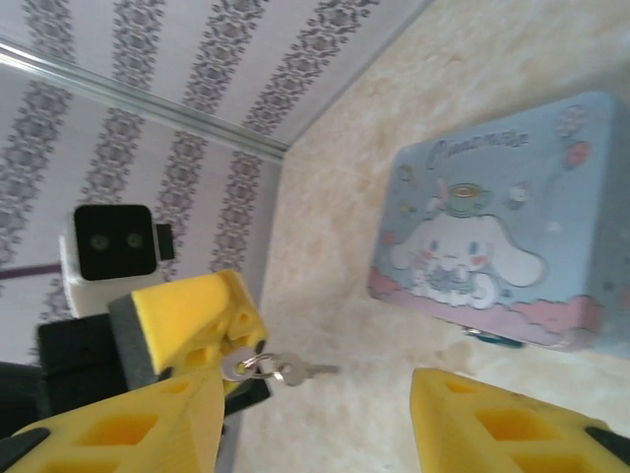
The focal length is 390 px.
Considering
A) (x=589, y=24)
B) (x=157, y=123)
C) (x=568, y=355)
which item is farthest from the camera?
(x=157, y=123)

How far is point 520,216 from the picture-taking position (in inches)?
8.21

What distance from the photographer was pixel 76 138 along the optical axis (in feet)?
2.448

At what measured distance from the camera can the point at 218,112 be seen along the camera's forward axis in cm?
84.1

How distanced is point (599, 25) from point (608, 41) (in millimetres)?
19

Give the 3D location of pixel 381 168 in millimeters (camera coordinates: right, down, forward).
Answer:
(84, -92, 494)

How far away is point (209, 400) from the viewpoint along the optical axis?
8.4 cm

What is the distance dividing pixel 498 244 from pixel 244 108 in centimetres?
70.6

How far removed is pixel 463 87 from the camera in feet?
1.277

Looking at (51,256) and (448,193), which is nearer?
(448,193)

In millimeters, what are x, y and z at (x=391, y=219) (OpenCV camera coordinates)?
(62, -18, 317)

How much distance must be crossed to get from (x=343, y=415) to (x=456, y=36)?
439mm

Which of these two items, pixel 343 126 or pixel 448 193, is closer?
pixel 448 193

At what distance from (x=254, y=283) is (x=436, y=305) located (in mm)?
639

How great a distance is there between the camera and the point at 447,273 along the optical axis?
0.811 ft

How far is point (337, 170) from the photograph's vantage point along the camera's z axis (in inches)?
24.08

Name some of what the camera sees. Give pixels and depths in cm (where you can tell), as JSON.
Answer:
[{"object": "key", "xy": [300, 371]}, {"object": "tin", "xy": [482, 227], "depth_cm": 23.0}]

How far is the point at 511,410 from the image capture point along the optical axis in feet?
0.232
